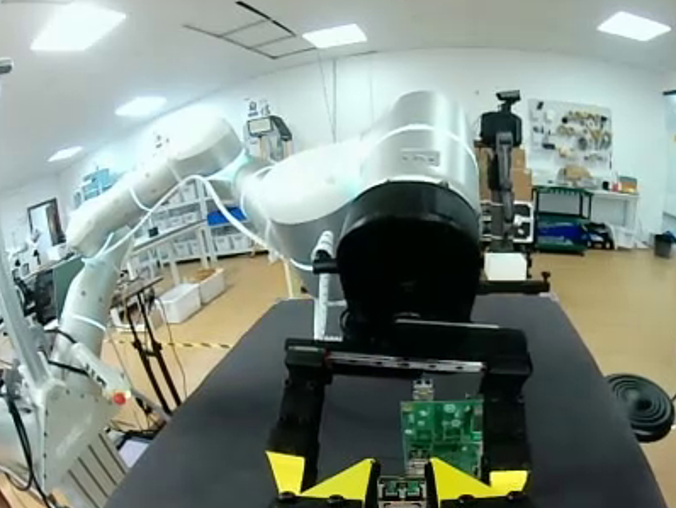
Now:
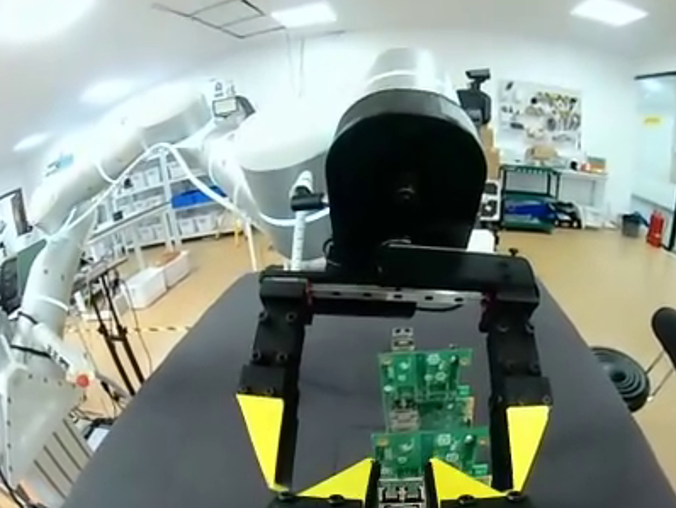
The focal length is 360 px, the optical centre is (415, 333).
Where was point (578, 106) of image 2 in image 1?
[608, 124]
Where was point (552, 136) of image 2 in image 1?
[584, 156]
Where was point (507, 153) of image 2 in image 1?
[539, 174]
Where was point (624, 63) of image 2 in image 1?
[651, 79]
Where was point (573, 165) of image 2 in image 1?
[605, 185]
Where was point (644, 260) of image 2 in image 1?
[675, 282]
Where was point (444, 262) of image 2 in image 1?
[447, 337]
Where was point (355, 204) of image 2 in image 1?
[364, 293]
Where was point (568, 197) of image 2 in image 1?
[600, 218]
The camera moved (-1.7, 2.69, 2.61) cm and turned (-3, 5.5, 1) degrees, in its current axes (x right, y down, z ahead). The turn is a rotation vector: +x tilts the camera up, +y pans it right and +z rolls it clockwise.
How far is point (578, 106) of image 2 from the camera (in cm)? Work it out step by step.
Same point in image 1: (608, 124)
Lens distortion: too large to triangulate
Estimated depth ≈ 343.0 cm
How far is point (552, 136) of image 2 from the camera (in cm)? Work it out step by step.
Same point in image 1: (584, 156)
Lens distortion: too large to triangulate
Estimated depth ≈ 365.7 cm
